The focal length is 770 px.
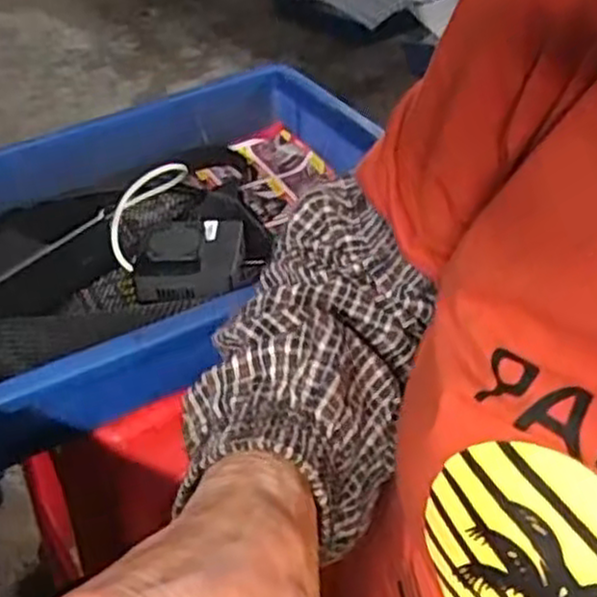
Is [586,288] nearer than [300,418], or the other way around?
[586,288]

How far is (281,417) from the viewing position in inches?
9.93

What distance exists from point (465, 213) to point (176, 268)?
323 mm

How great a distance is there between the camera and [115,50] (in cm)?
244.5

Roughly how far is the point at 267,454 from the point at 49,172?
1.654 ft

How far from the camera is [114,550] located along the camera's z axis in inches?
37.45

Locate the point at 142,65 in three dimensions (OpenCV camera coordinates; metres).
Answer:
(-0.504, -0.753, 2.492)

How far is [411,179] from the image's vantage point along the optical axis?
0.986ft

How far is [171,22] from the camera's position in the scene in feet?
8.79

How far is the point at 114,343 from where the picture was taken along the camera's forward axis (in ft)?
1.47

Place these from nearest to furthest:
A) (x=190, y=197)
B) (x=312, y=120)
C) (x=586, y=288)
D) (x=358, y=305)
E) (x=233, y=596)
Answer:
(x=233, y=596) → (x=586, y=288) → (x=358, y=305) → (x=190, y=197) → (x=312, y=120)

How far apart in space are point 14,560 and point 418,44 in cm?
179.6

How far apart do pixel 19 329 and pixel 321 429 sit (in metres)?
0.30

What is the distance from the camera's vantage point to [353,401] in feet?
0.95

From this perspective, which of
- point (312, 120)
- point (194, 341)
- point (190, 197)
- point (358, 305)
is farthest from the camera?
point (312, 120)

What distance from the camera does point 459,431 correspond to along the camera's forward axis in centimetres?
23.8

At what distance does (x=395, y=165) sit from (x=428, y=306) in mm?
66

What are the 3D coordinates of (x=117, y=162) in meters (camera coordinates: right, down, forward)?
(-0.164, -0.124, 0.697)

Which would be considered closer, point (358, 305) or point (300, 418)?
point (300, 418)

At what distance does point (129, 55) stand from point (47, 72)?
27.3cm

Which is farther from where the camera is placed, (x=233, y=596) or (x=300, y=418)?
(x=300, y=418)

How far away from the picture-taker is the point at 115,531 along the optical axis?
950 mm

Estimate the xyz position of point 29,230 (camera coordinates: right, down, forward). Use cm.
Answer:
(-20.6, -5.2, 58.4)
